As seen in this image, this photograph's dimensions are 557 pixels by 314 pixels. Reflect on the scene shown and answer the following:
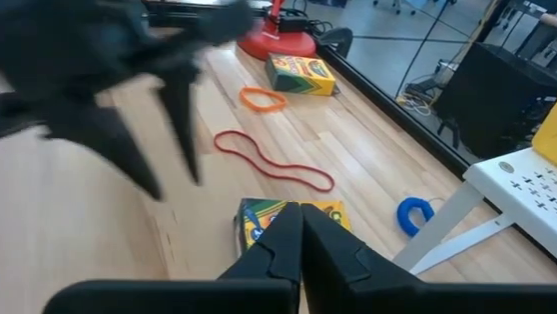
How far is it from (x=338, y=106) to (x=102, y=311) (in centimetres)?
49.3

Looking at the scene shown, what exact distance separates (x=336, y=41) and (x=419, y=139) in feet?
0.931

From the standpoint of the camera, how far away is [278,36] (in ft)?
1.927

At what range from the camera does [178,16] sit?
1.894 ft

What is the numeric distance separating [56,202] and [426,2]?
5566 mm

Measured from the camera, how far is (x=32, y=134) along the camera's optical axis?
31.2cm

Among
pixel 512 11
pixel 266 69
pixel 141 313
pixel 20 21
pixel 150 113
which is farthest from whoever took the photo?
pixel 512 11

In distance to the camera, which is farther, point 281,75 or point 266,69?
point 266,69

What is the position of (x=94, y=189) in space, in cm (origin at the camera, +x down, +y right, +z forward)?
(2.9, -16.4, 28.3)

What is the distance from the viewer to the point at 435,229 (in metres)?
0.236

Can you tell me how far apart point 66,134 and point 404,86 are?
2860 millimetres

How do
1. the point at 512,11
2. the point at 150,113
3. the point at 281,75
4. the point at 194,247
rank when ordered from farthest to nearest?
1. the point at 512,11
2. the point at 281,75
3. the point at 150,113
4. the point at 194,247

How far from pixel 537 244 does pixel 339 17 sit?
3.827 meters

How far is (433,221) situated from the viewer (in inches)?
9.24

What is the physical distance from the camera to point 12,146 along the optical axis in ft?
0.968

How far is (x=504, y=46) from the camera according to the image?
239.9 centimetres

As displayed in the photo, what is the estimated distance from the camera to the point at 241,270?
6.1 cm

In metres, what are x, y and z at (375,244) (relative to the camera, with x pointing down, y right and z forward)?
(0.085, 0.095, 0.315)

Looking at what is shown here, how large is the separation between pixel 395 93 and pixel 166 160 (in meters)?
2.520

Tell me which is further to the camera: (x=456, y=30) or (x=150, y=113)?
(x=456, y=30)

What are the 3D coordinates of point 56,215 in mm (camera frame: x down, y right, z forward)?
(47, -180, 256)

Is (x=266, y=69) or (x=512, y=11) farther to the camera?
(x=512, y=11)

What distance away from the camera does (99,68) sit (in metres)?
0.144
